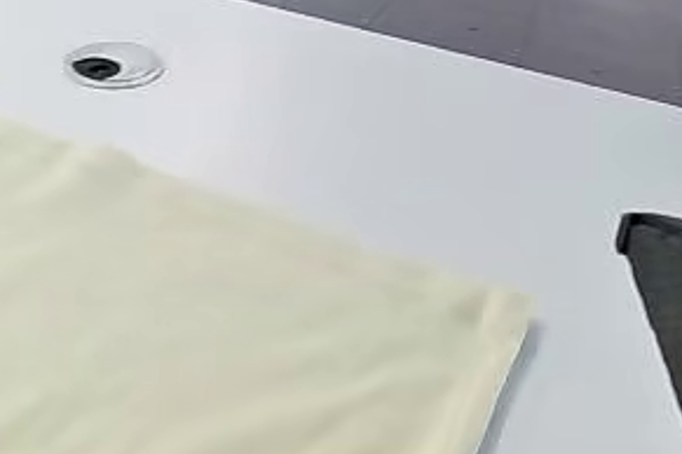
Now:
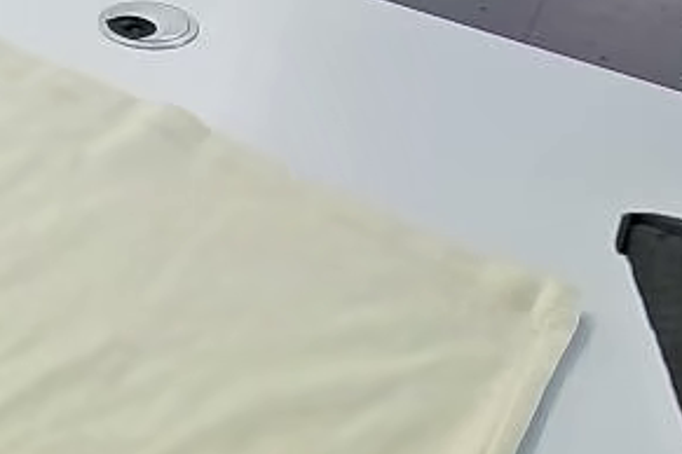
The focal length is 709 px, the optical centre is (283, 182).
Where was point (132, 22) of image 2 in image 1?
[97, 63]
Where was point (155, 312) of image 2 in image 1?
[104, 353]
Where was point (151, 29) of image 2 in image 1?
[116, 69]
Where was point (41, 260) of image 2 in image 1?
out of view
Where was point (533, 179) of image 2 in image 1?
[495, 195]
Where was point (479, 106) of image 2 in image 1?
[441, 125]
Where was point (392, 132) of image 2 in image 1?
[353, 156]
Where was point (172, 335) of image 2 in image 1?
[120, 376]
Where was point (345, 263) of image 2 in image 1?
[301, 291]
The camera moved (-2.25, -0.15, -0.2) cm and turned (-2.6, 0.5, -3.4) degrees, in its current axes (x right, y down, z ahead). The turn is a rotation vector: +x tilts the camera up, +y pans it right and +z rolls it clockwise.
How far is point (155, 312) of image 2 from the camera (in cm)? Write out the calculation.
Match in image 1: (104, 353)
Lens distortion: small
Corrected for the turn = (104, 353) rotated by (2.6, -0.5, 3.4) degrees = (90, 309)
Parallax in x = 90 - 155 = -65 px
Pixels from centre = 90 - 283 = -193 px
Depth = (focal length * move right - pixels from centre * move ahead) / parallax = (709 * (-2.25) - (-193) * (-0.2)) / (-65) = (-1595.25 - 38.6) / (-65) = -1633.85 / (-65) = 25.1 cm
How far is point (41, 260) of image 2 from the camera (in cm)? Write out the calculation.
Match in image 1: out of view, so can't triangulate
Depth by eye: about 26.5 cm
